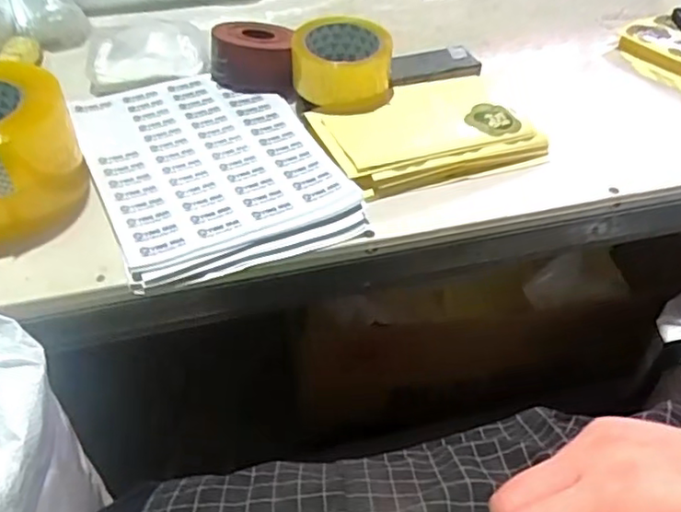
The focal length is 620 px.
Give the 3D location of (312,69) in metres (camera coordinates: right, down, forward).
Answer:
(-0.028, -0.187, 0.625)

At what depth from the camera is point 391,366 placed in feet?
2.95

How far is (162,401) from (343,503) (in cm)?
68.7

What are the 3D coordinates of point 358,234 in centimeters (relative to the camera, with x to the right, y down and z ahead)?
(1.6, -1.9, 54.0)

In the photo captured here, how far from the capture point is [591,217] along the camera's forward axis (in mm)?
595

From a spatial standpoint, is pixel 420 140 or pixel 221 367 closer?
pixel 420 140

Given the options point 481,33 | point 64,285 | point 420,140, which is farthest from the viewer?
point 481,33

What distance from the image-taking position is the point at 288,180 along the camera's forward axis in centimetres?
56.8

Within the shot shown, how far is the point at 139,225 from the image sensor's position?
1.714 ft

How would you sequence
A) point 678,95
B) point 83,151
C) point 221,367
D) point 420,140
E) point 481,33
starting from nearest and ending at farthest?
point 83,151
point 420,140
point 678,95
point 481,33
point 221,367

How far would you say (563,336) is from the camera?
892 mm

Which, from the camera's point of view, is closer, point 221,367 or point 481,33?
point 481,33

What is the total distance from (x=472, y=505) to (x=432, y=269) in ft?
0.84

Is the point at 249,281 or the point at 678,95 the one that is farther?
the point at 678,95

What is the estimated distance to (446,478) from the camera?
0.38 meters

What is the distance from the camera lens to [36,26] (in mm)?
760

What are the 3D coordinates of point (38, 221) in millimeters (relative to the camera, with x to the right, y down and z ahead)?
(-261, -30, 538)

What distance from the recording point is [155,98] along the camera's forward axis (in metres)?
0.67

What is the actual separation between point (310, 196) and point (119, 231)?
6.47 inches

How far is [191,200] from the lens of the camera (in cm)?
54.6

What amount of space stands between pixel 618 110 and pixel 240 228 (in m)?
0.46

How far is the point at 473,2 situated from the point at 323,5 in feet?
0.72

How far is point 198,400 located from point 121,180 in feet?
1.71
